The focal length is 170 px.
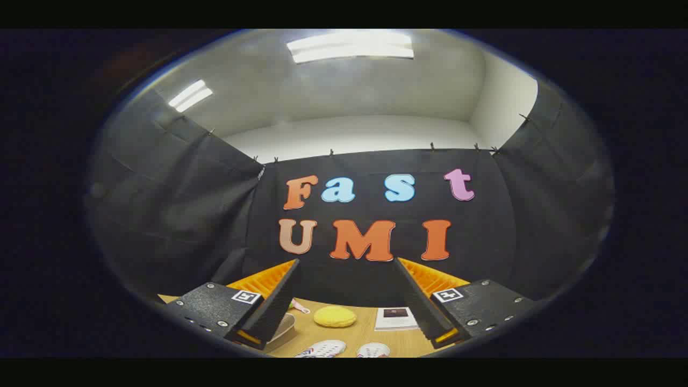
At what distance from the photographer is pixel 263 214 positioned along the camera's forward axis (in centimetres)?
102.8

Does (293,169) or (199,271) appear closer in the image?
(199,271)

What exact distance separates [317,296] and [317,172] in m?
0.70

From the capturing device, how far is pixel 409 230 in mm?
722

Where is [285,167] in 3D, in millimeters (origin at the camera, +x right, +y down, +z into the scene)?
(-292, -325, 1082)

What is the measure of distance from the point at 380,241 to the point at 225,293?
752mm

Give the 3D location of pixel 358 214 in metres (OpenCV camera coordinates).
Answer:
(0.148, -0.008, 0.830)

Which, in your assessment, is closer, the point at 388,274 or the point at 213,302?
the point at 213,302

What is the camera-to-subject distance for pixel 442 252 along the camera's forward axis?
636 millimetres

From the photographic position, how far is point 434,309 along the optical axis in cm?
6.2

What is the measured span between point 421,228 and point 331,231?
1.484 ft

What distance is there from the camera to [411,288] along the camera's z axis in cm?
9.2

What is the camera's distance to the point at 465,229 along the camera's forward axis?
60.7 centimetres

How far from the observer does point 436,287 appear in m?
0.09

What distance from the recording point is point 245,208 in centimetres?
103.5

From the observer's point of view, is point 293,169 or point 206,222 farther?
point 293,169

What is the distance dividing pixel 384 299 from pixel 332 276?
287 millimetres
